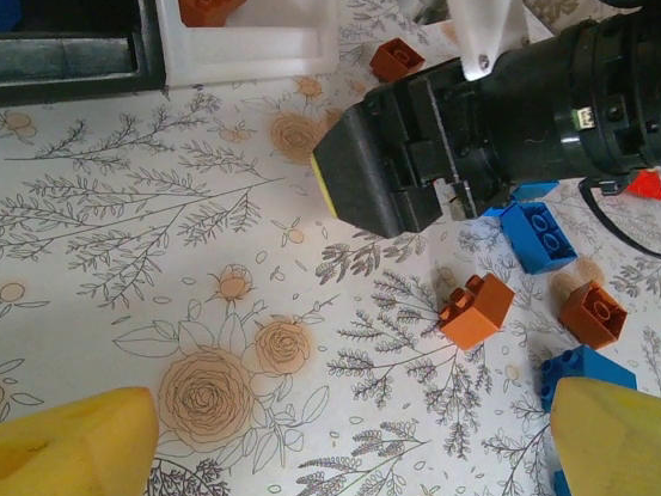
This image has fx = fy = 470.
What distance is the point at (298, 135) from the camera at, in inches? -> approx. 12.0 in
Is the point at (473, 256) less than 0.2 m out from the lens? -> no
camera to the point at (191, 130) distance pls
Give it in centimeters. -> approx. 27.2 cm
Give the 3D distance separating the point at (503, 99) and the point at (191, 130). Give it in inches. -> approx. 7.0 in
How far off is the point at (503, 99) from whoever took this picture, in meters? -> approx. 0.175 m
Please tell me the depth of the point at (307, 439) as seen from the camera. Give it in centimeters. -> approx. 20.6 cm
